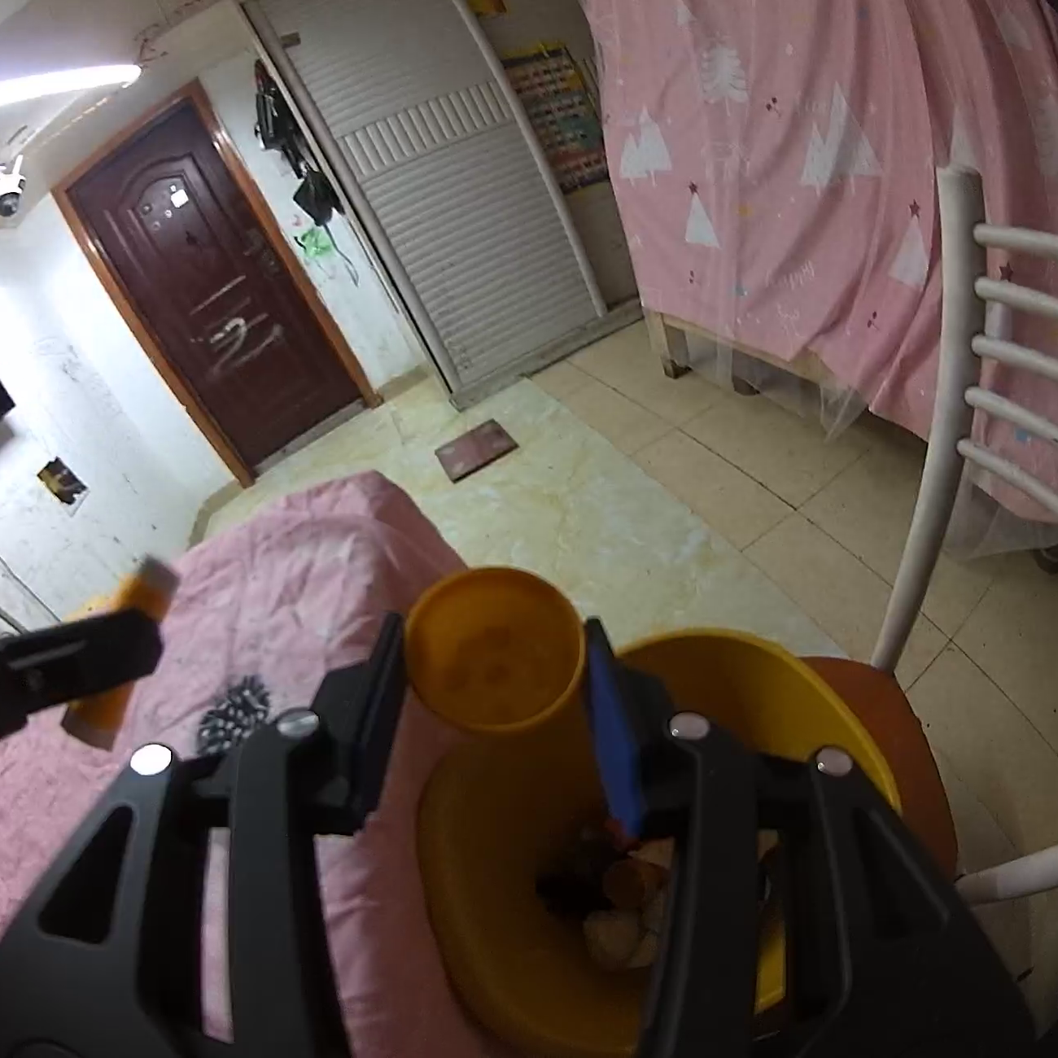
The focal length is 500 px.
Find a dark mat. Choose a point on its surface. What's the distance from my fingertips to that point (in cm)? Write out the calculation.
Where the fingertips would meet: at (496, 651), depth ≈ 12.9 cm
Dark mat: at (478, 450), depth ≈ 179.9 cm
Forward = object depth − fingertip depth = 179.9 − 12.9 = 167.0 cm
Right of the fingertips ≈ -5.0 cm
Down from the fingertips ≈ -26.2 cm
Distance = √(forward² + right² + down²) = √(167.0² + (-5.0)² + (-26.2)²) = 169.1 cm
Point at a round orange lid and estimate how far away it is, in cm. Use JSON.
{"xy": [494, 648], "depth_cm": 11.3}
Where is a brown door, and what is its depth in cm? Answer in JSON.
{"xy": [216, 302], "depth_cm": 209.1}
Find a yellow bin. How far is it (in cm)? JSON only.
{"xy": [769, 692], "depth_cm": 24.8}
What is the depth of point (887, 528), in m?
0.883
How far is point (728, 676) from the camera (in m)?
0.267
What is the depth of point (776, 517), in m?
1.062
